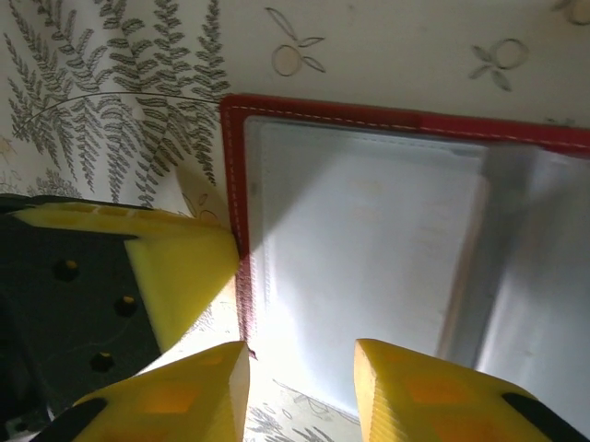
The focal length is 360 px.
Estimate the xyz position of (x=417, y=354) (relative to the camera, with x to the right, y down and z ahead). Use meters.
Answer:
(0.026, 0.030, 0.079)

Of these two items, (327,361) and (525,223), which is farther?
(327,361)

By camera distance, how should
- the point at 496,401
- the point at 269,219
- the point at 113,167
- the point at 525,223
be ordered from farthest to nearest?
the point at 113,167
the point at 269,219
the point at 525,223
the point at 496,401

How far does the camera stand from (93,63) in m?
0.136

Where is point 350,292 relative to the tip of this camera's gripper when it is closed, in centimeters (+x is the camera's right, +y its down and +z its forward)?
(1.4, -1.4, 1.3)

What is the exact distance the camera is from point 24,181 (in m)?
0.206

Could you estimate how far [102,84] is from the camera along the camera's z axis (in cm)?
13.8

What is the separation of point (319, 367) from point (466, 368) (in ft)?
0.208

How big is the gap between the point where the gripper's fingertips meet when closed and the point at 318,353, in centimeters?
3.1

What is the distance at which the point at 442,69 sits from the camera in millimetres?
78

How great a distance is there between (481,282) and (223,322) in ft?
0.359

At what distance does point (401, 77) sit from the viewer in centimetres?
8.3

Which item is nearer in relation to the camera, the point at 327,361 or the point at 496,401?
the point at 496,401

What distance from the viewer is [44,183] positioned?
0.639 ft

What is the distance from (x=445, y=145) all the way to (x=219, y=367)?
2.74 inches

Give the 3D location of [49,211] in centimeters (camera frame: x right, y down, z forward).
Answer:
(-7.5, -0.3, 10.7)

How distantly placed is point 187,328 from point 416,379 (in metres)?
0.068

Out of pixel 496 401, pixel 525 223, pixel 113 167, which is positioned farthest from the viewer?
pixel 113 167

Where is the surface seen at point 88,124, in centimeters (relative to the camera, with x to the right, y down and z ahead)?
(-8.9, -4.1, 15.3)

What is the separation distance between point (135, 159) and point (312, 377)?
11.0 centimetres

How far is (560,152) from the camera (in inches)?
2.87

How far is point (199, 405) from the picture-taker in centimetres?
6.2

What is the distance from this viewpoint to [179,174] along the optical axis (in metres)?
0.135

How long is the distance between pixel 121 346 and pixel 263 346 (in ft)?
0.183

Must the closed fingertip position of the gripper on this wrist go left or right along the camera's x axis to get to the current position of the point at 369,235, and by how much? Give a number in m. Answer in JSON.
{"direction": "right", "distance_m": 0.018}

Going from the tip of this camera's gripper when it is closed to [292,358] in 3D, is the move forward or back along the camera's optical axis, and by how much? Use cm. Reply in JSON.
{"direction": "forward", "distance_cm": 3.8}

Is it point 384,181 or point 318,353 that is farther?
point 318,353
